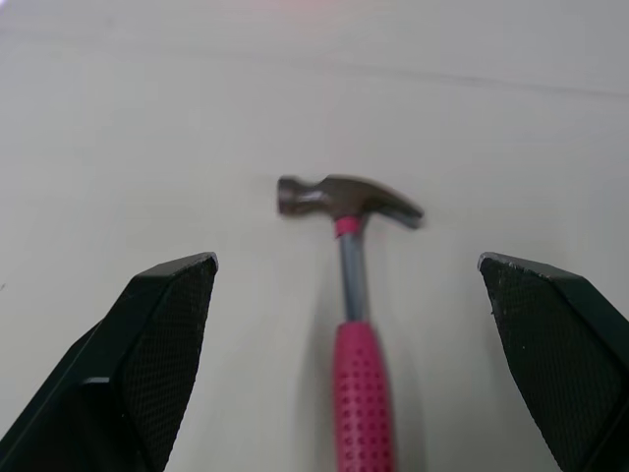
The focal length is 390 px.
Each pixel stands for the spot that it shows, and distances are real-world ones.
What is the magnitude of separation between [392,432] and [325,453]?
2.6 cm

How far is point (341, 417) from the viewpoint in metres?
0.143

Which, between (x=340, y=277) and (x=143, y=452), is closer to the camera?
(x=143, y=452)

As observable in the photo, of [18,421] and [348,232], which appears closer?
[18,421]

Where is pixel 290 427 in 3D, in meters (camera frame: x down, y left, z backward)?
(0.071, 0.009, -0.141)

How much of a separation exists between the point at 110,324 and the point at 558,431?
8.0cm

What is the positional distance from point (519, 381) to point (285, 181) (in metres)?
0.148

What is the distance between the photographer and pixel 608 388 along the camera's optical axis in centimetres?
5.8

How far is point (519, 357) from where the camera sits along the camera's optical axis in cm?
8.2

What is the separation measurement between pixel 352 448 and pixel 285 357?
0.041m

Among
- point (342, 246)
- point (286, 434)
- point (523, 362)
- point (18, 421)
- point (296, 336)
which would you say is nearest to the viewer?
point (18, 421)

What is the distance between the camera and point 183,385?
7.6cm

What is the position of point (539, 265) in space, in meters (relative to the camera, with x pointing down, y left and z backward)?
(0.007, -0.048, -0.082)

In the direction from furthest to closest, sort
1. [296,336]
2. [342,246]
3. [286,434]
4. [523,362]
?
[342,246], [296,336], [286,434], [523,362]

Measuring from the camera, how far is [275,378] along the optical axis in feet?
0.488

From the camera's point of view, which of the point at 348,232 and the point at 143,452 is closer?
the point at 143,452

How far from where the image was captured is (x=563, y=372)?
6.8 cm

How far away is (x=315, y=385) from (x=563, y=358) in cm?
10.2

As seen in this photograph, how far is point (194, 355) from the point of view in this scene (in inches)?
3.27

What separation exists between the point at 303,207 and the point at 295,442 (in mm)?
105

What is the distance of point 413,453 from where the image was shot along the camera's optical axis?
14.0cm

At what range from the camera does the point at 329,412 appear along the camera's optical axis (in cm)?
14.8

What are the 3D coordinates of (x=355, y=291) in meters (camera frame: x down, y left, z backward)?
(0.025, -0.018, -0.171)
